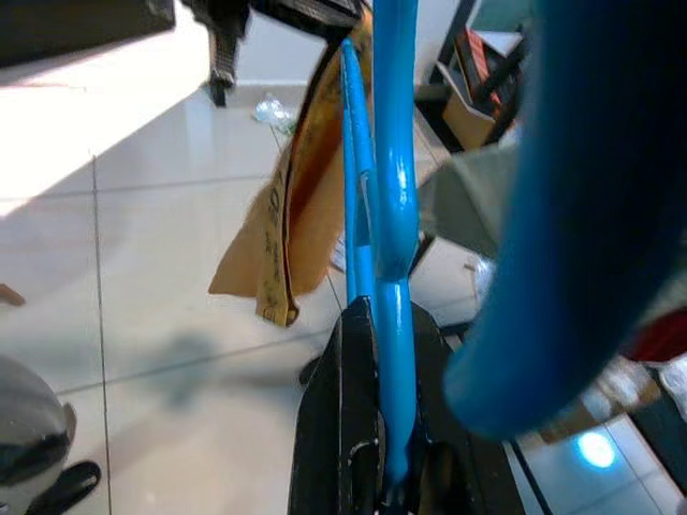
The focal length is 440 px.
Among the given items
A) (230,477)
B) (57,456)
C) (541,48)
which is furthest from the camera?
(230,477)

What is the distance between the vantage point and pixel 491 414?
0.063 metres

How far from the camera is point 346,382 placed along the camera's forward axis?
70mm

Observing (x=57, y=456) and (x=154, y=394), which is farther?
(x=154, y=394)

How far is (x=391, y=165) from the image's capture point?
6.6 cm

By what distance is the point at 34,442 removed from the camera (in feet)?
1.703

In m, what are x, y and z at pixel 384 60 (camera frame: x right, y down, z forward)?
(0.007, -0.029, 0.068)

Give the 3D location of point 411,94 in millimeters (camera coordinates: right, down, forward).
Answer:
(11, -24, 69)

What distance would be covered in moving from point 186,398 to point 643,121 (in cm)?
96.1

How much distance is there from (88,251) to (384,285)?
115.8cm

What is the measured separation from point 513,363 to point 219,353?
3.155 ft

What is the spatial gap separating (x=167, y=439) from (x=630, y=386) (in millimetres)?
918

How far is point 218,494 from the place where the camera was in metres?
0.800

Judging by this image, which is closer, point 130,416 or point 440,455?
point 440,455

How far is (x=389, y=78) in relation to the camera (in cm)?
6.8

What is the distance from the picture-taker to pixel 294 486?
6.1 cm

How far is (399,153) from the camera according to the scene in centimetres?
6.6

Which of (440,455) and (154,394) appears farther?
(154,394)

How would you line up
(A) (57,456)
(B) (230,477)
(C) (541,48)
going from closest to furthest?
1. (C) (541,48)
2. (A) (57,456)
3. (B) (230,477)

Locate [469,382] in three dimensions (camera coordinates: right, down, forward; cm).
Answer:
(1.9, 2.0, 6.5)

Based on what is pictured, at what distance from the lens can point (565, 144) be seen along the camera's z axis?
5.4cm

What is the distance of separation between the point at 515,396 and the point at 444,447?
1.3cm

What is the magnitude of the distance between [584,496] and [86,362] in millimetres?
1065
